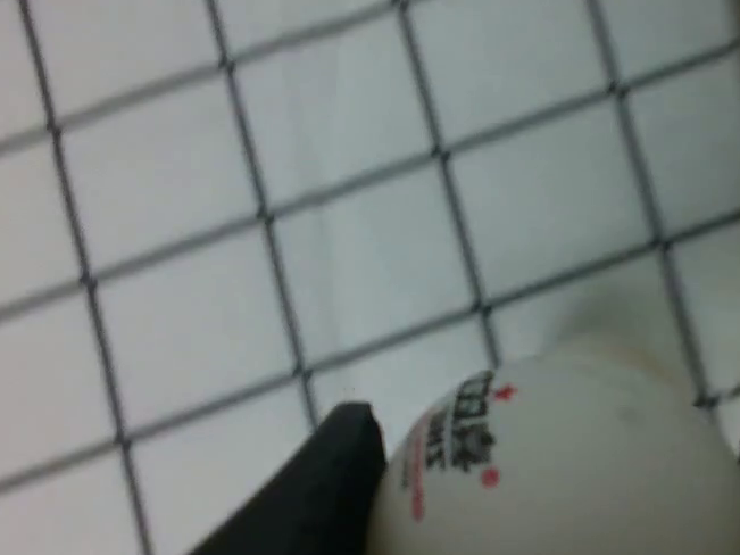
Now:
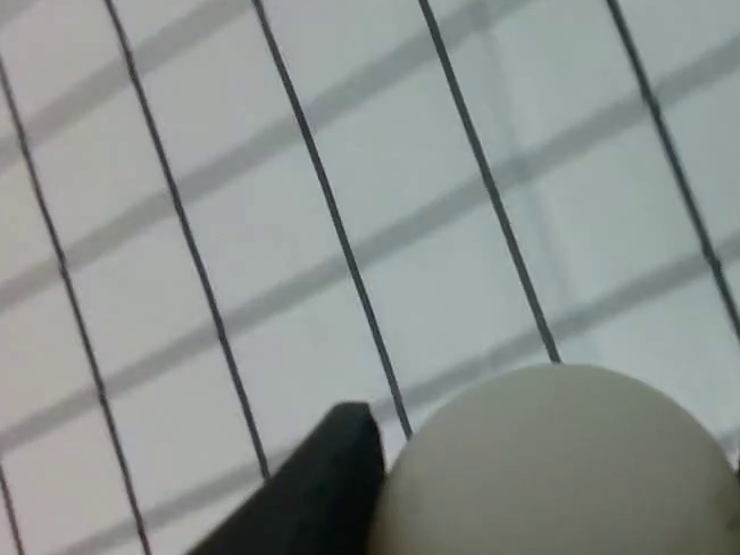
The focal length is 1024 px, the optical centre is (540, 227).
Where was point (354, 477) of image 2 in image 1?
on the gripper
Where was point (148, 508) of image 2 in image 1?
out of view
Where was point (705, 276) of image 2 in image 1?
hidden
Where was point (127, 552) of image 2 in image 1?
out of view
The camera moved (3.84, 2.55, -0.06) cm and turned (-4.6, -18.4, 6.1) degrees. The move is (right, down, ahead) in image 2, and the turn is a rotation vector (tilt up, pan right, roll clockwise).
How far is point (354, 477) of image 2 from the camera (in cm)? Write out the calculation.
Match in image 1: it moves with the camera, so can't triangulate
Depth ~ 9.9 cm
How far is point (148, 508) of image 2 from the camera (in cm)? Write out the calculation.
Match in image 1: out of view, so can't triangulate
Depth ~ 27.6 cm
